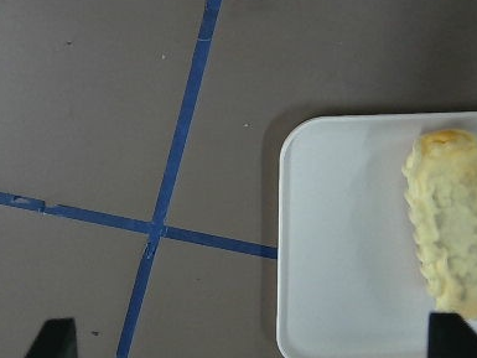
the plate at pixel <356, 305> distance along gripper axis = 30.2cm
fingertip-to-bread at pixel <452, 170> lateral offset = right: 16.1cm
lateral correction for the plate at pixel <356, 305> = right: 11.1cm
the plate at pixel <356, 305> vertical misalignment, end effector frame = down: 12.9cm
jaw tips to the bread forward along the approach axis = 24.7cm
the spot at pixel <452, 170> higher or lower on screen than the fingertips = higher
